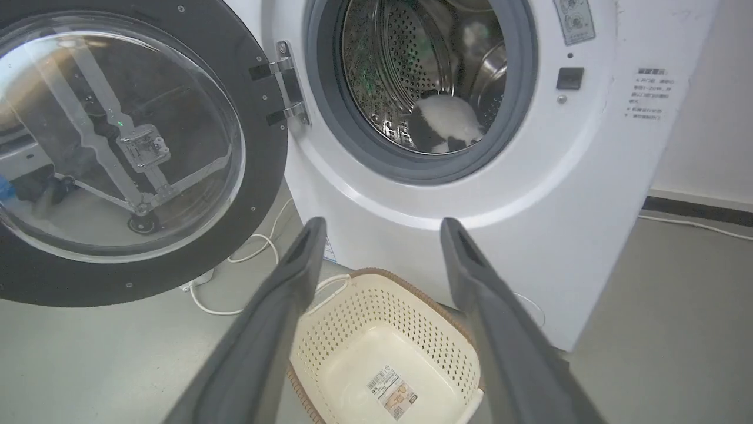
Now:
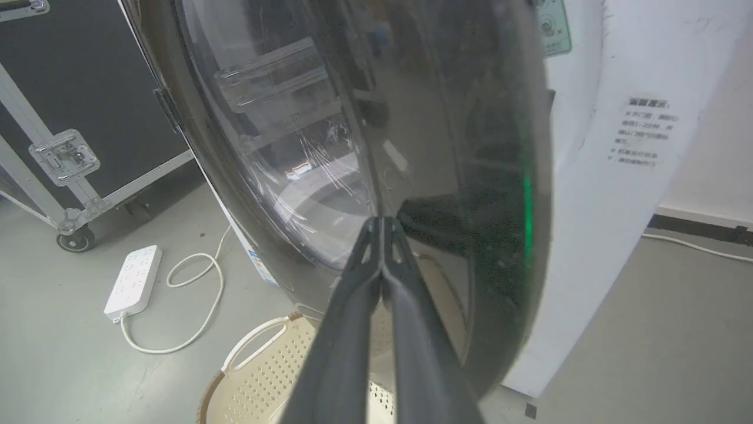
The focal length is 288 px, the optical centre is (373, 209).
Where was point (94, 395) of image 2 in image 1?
[171, 348]
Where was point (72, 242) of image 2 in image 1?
[140, 225]
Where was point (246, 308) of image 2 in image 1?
hidden
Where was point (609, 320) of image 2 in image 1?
[637, 293]
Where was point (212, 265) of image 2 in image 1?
[267, 244]
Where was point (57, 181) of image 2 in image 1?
[137, 168]
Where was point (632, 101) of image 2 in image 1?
[640, 71]
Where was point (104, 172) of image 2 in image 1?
[172, 163]
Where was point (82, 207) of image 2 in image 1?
[155, 192]
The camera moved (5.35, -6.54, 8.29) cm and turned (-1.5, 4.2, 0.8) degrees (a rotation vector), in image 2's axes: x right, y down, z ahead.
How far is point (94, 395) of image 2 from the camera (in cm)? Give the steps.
In image 1: (171, 348)
Lens distortion: too large to triangulate
Depth ~ 56.4 cm
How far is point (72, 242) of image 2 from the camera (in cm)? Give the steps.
In image 1: (140, 225)
Lens distortion: too large to triangulate
Depth ~ 94.2 cm
